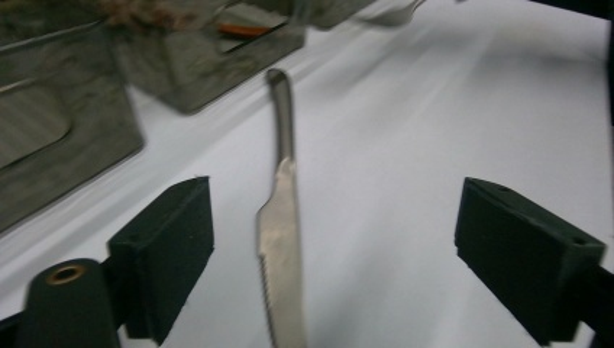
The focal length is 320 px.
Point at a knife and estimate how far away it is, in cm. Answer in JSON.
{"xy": [281, 239], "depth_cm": 15.9}
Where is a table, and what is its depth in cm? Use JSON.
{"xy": [435, 109], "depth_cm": 25.0}
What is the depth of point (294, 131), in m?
0.216
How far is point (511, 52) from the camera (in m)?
0.330
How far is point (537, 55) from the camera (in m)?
0.332
